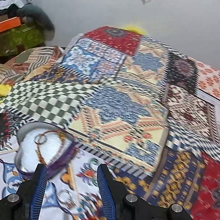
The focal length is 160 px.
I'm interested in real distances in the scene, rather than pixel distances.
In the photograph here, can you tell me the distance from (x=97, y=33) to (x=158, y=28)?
817 millimetres

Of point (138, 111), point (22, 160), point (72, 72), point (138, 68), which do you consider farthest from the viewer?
point (138, 68)

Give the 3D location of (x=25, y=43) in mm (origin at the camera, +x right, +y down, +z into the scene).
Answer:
(-808, -721, 1331)

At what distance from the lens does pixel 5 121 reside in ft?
0.90

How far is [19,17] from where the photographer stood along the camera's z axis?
1118 millimetres

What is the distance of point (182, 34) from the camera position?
113.9 centimetres

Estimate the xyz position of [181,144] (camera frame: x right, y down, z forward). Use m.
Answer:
(0.144, 0.060, 0.276)

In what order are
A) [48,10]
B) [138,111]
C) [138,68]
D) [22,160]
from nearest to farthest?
[22,160] < [138,111] < [138,68] < [48,10]

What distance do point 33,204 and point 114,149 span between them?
18.7 cm

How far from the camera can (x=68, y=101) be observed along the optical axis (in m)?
0.31

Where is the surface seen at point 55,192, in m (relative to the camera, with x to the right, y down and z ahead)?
(-0.075, 0.121, 0.193)

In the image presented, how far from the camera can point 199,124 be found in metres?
0.44

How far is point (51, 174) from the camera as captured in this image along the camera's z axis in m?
0.21

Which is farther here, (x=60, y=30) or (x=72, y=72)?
(x=60, y=30)

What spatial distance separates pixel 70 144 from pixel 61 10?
1604mm

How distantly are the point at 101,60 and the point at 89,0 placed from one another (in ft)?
3.41

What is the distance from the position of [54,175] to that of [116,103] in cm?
18.3

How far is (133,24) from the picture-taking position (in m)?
1.25

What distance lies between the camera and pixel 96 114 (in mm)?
293

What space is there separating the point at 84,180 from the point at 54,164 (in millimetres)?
52

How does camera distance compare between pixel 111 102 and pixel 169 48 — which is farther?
pixel 169 48

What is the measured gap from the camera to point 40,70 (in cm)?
59.9

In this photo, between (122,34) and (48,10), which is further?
(48,10)
